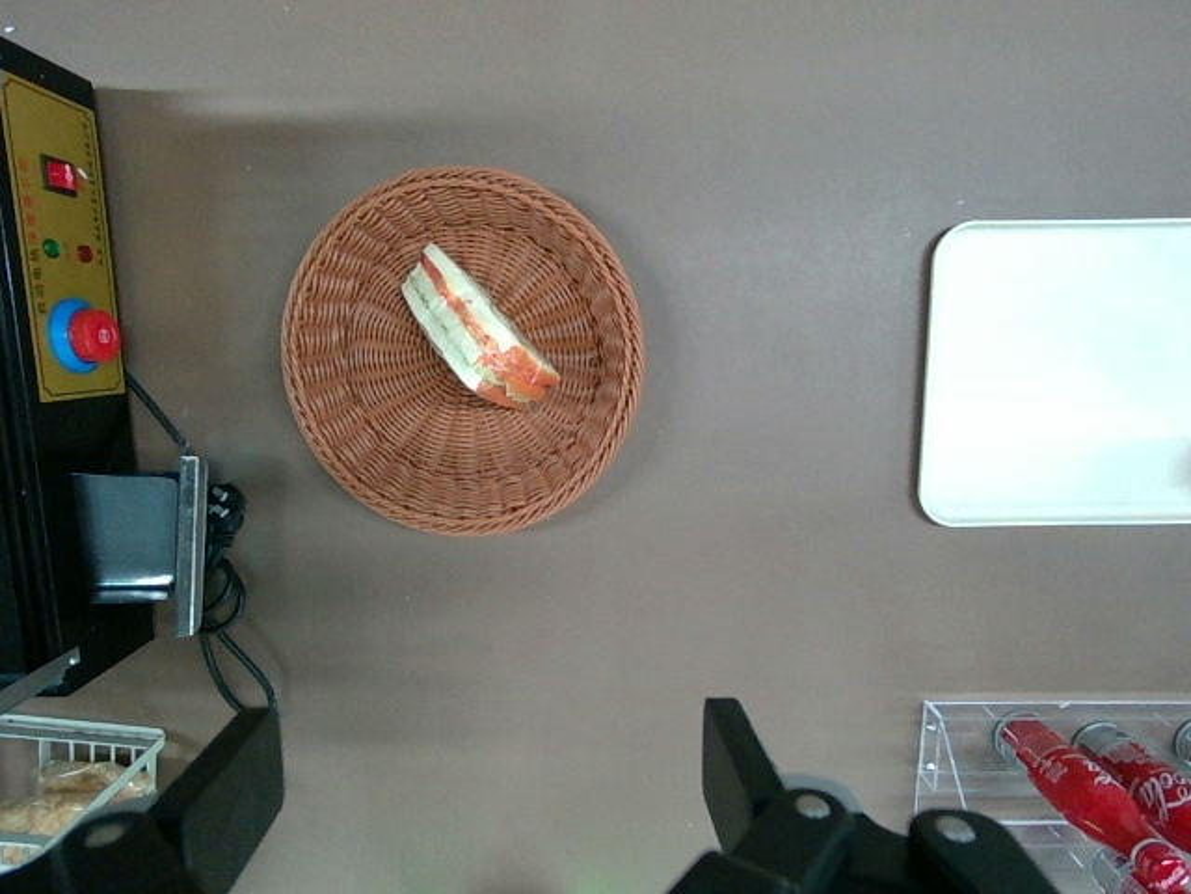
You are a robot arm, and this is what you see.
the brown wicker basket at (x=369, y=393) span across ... 11.4 inches
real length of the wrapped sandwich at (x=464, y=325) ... 5.7 inches
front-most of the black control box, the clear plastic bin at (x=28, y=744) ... the black control box
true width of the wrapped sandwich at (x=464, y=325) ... 2.0 inches
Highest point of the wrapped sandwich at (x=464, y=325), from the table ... 4.9 inches
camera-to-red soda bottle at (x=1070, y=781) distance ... 22.9 inches
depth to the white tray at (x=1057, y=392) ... 24.8 inches
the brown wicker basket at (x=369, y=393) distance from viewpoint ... 24.6 inches
